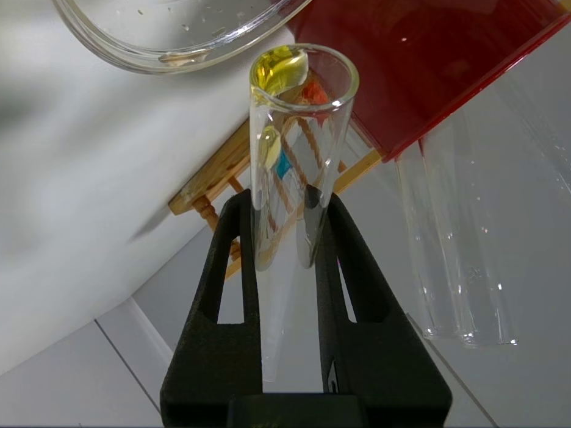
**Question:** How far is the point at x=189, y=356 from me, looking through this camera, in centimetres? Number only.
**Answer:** 8.5

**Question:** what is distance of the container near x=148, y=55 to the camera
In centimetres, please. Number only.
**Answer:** 8.5

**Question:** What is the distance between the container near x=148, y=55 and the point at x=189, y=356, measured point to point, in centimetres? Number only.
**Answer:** 6.7

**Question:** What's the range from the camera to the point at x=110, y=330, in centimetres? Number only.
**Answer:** 65.9

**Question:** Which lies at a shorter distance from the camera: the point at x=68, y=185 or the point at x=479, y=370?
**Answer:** point at x=68, y=185

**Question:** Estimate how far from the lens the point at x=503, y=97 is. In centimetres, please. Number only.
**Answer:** 43.2

